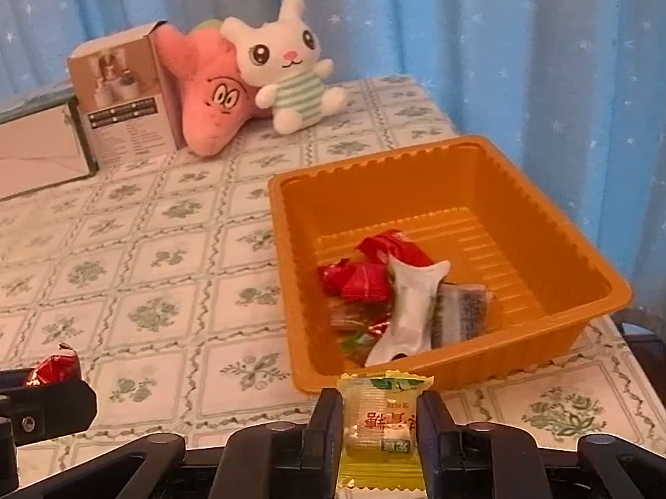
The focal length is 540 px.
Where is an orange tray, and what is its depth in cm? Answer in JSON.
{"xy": [458, 197], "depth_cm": 53.0}
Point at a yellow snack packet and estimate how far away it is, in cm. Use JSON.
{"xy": [378, 456], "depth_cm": 12.3}
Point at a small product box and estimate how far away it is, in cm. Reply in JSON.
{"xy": [129, 106], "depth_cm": 69.3}
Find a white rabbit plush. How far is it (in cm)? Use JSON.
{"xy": [278, 57], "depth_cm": 67.1}
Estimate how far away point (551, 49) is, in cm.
87.4
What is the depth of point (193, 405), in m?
0.37
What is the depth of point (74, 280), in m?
0.52
